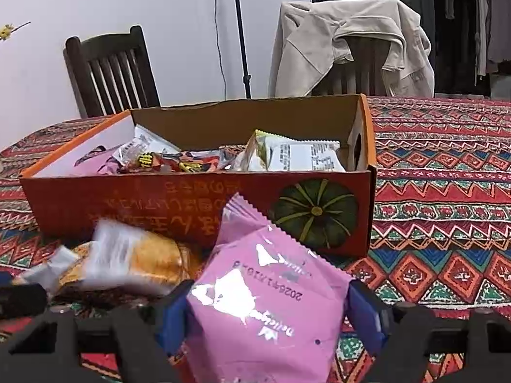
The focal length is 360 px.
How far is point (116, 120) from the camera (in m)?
0.459
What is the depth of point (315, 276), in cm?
13.7
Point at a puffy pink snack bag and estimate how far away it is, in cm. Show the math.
Position in the image: (267, 303)
Edges: (195, 283), (341, 322)
Size in pixels = sqrt((341 - 195)^2 + (322 - 283)^2) = 151 px
Physical size: about 5.5 cm
Distance = focal length * physical size / size in pixels = 360 * 5.5 / 151 = 13.1 cm
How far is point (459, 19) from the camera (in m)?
2.572
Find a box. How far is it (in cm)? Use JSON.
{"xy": [326, 210], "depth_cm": 24.3}
